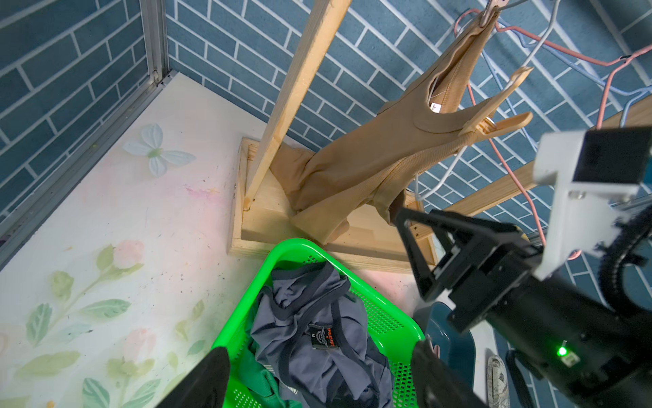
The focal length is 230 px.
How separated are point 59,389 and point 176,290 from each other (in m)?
0.16

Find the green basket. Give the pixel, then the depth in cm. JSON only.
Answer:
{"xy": [293, 244], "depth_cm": 40.2}

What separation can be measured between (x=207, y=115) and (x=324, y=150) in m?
0.29

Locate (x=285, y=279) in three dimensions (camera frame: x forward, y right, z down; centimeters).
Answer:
(37.8, -5.6, 9.5)

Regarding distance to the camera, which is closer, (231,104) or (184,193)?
(184,193)

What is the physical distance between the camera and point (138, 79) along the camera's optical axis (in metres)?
0.52

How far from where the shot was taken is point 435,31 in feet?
1.33

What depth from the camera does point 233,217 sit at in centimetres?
42.9

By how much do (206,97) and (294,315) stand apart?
0.52 meters

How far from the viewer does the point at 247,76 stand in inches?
21.40

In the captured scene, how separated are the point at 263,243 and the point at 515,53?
56.8cm

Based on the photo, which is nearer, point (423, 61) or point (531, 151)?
point (423, 61)

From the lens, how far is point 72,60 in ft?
1.21

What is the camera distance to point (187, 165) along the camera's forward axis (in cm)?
47.1

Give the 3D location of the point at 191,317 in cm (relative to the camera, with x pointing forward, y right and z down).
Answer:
(37.4, -20.8, 15.0)

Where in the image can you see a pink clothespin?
[491,7]

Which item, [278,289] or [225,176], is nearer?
[278,289]

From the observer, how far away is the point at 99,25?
387 mm

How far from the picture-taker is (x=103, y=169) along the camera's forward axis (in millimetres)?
396
